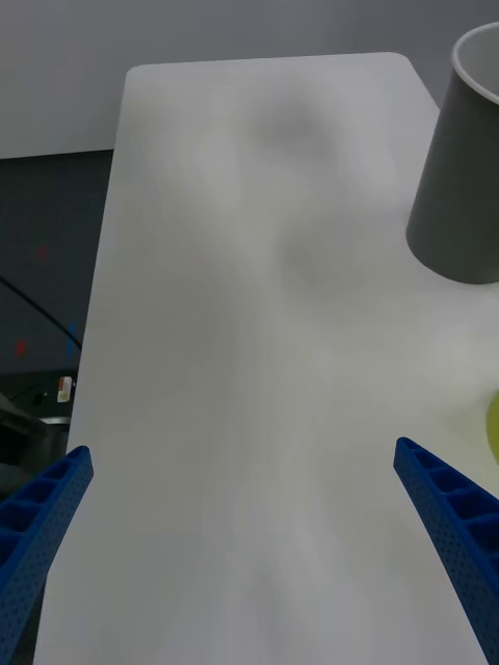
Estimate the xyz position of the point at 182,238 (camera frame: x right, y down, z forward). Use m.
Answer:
(-0.090, -0.140, 0.585)

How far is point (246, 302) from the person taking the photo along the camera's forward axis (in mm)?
524

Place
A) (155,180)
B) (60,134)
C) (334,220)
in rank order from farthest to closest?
(60,134)
(155,180)
(334,220)

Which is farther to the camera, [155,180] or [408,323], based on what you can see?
[155,180]

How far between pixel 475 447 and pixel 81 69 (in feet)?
6.20

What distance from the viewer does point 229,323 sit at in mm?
506

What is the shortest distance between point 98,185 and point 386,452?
1.80 metres

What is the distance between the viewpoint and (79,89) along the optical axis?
65.63 inches

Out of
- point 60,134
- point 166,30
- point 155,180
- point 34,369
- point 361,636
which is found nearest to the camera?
point 361,636

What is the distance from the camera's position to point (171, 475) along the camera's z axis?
0.41 meters

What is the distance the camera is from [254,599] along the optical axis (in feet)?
1.15

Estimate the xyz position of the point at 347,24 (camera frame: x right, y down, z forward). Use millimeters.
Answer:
(402, -1223, 1580)

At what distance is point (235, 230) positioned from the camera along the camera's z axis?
0.59 m

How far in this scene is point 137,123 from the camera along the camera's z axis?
746 mm

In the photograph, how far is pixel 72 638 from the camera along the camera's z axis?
1.094 ft

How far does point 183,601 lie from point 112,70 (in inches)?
73.79

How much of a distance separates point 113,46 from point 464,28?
1408mm

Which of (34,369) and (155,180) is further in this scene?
(34,369)

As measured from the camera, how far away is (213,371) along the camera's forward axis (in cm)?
47.0

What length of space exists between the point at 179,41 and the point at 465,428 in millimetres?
1743

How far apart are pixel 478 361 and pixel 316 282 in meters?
0.22

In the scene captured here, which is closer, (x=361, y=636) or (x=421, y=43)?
(x=361, y=636)

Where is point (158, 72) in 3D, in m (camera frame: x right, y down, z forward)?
(-0.183, -0.557, 0.852)
